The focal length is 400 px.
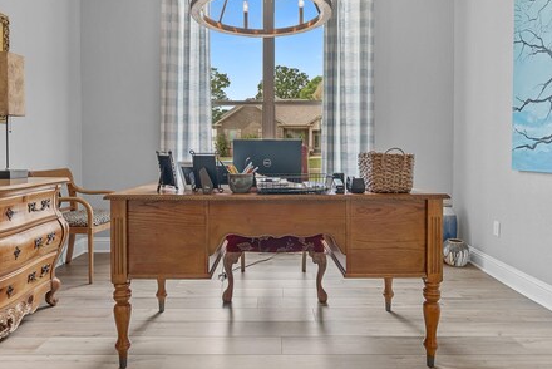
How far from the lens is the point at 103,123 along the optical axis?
4.00 meters

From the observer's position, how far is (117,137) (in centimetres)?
402

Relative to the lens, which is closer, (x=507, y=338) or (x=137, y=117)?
(x=507, y=338)

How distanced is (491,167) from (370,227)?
2062 mm

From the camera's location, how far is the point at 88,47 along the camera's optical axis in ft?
12.8

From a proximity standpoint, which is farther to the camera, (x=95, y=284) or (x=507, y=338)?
(x=95, y=284)

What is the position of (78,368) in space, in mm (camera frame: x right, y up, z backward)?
(-913, -845, -1900)

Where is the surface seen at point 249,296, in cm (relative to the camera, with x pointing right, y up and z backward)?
(-19, -77, -281)

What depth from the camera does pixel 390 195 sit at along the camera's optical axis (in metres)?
1.81

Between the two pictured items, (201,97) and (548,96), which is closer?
(548,96)

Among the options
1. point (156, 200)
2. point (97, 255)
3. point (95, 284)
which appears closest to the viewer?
point (156, 200)

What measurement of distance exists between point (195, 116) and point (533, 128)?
286 cm

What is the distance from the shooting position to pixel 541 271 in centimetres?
272

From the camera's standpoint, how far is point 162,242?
1.80 meters

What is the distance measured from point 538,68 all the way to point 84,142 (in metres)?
3.97

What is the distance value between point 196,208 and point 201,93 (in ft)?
8.02

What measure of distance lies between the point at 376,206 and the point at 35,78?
307 cm

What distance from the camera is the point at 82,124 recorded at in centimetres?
400

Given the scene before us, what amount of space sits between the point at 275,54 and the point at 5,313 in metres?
3.17

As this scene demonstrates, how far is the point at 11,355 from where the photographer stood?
79.3 inches

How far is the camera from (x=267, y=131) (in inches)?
165

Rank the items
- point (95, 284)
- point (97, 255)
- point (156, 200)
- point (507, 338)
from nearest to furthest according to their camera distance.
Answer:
point (156, 200), point (507, 338), point (95, 284), point (97, 255)

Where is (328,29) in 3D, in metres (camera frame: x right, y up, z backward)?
(0.52, 1.55, -3.90)
